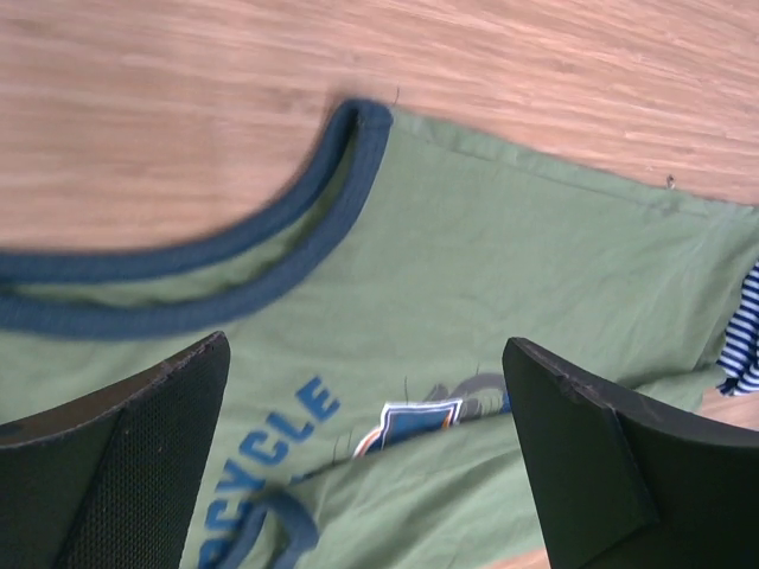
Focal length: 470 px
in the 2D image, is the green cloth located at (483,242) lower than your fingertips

No.

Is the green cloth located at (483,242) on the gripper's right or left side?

Right.

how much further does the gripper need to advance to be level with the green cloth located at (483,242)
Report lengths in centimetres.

Approximately 13.2cm.

